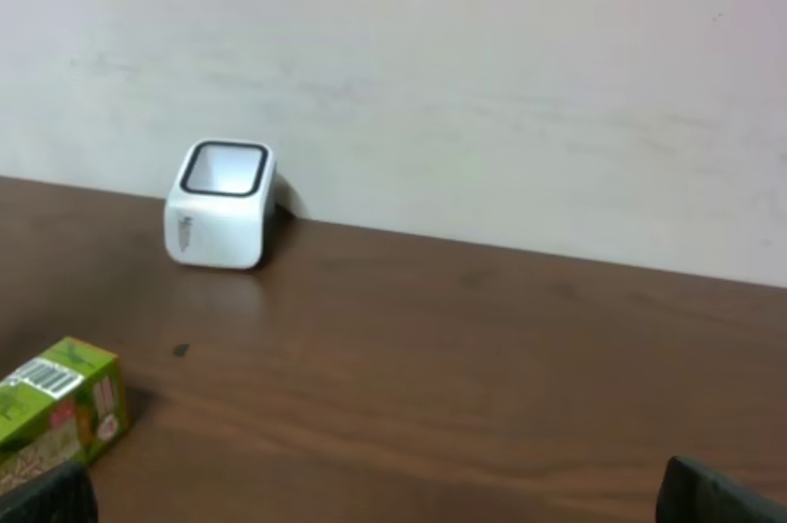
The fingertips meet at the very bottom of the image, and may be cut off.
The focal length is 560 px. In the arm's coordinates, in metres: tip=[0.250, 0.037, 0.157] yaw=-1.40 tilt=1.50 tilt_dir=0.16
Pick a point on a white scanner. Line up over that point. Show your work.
White scanner: pixel (223, 205)
Going straight down, the gripper lands: below the picture
Gap right in the picture ≈ -0.123 m
Gap up in the picture ≈ 0.400 m
Picture right, in the arm's axes = (cos(yaw), sin(yaw)) = (cos(-1.40), sin(-1.40)) = (0.170, -0.985)
Picture up, in the arm's axes = (-sin(yaw), cos(yaw)) = (0.985, 0.170)
Move = gap right × picture right + gap up × picture up = -0.123 × (0.170, -0.985) + 0.400 × (0.985, 0.170) = (0.373, 0.189) m
New position = tip + move = (0.250, 0.037) + (0.373, 0.189) = (0.623, 0.226) m
Distance to move = √(0.373² + 0.189²) = 0.418 m
Lined up before moving (within 0.02 m)? 0.418 ≥ 0.02, so no
